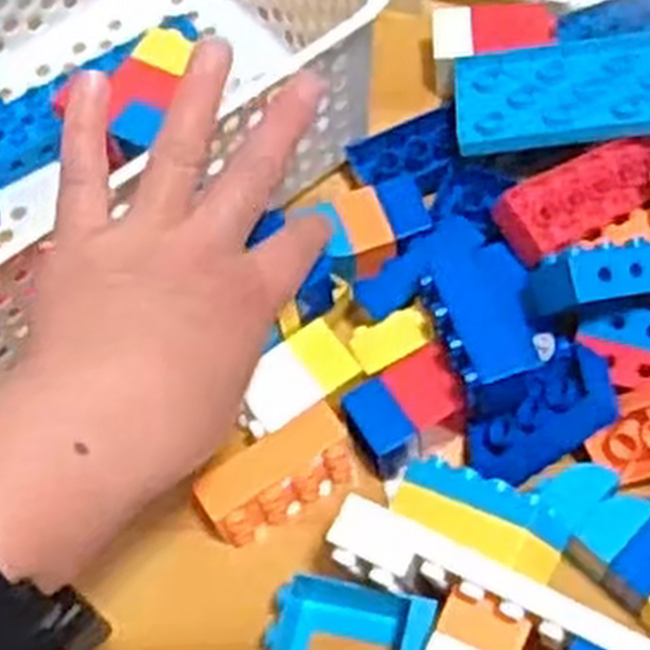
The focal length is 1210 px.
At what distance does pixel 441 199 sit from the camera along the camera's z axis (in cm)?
56.3

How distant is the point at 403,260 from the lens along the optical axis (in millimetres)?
550

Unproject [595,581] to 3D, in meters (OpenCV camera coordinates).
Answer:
(0.110, 0.104, 0.486)

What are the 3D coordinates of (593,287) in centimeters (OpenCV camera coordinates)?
(10.8, -1.5, 47.8)

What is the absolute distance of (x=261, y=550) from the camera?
1.694 ft

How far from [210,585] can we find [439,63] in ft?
0.894

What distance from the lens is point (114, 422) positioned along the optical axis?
0.398m

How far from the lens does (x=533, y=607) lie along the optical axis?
0.432 metres

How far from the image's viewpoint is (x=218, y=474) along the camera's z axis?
0.504 meters

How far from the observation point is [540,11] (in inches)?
24.10

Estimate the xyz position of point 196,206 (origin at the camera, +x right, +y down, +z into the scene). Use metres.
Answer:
(-0.047, -0.045, 0.461)

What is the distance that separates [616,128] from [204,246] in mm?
217

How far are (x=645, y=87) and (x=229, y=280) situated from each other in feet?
0.781

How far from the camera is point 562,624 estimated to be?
430 millimetres

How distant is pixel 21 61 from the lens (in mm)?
653
